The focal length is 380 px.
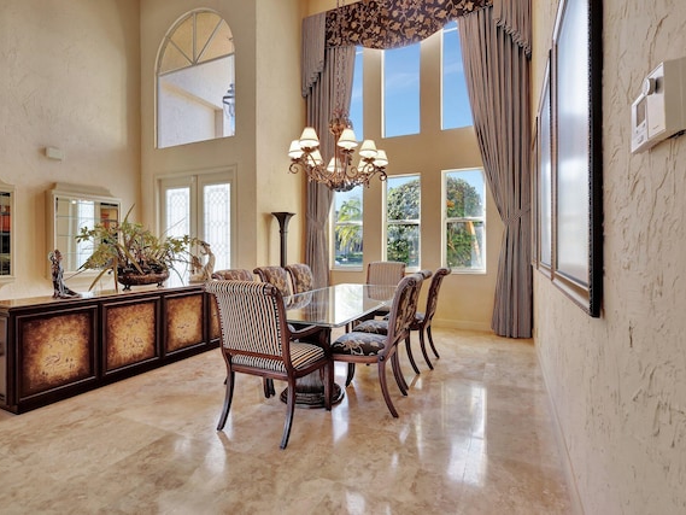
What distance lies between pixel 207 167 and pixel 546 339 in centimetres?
503

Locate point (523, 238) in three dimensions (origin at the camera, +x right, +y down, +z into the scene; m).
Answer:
(2.28, -0.25, 4.77)

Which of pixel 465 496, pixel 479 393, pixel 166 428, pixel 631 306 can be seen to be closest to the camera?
pixel 631 306

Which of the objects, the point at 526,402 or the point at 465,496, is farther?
the point at 526,402

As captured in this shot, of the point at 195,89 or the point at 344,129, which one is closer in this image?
the point at 344,129

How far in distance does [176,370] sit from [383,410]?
2077mm

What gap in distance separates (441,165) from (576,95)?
13.3ft

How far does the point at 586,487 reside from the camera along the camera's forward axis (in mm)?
1478

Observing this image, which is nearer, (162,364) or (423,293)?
(162,364)

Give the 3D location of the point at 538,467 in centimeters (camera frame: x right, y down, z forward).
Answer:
(104, 112, 202)

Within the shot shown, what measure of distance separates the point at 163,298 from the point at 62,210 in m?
2.61

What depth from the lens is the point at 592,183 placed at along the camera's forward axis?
1232 mm

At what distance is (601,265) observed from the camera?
1.22 meters

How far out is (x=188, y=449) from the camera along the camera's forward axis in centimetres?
219

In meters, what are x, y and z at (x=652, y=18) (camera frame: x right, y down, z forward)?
(0.68, -0.52, 0.83)

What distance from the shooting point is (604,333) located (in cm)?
123

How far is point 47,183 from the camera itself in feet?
16.0

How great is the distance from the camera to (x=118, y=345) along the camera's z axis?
3.27m

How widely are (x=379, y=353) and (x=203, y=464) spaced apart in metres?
1.28

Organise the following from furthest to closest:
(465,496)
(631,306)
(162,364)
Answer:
(162,364) → (465,496) → (631,306)

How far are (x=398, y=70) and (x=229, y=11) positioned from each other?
2632 millimetres

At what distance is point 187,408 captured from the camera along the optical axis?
2.76m

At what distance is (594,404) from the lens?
1.37 metres
